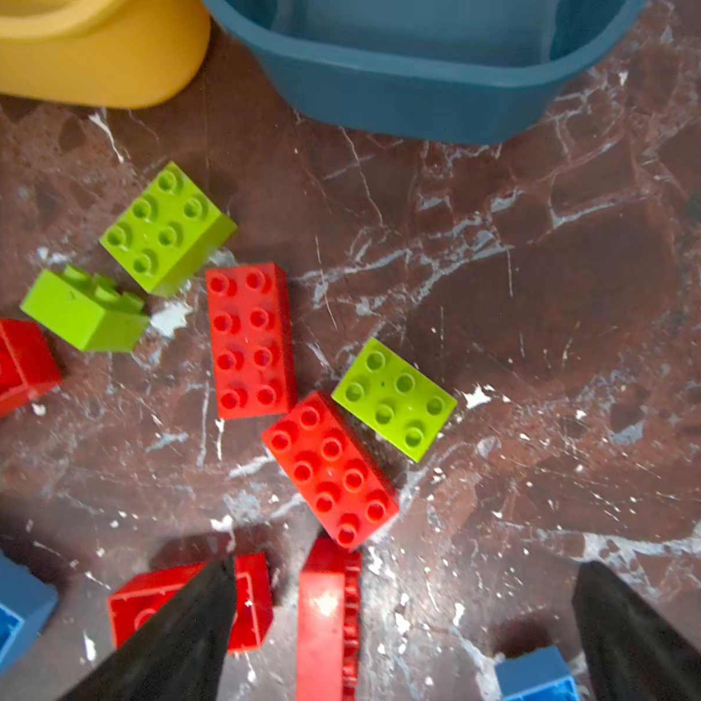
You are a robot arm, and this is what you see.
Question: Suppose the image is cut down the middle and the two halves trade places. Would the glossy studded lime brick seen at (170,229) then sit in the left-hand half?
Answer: No.

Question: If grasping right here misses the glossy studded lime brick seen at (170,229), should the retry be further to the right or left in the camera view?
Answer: Left.

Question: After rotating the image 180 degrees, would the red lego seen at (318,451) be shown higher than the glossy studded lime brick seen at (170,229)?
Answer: Yes.

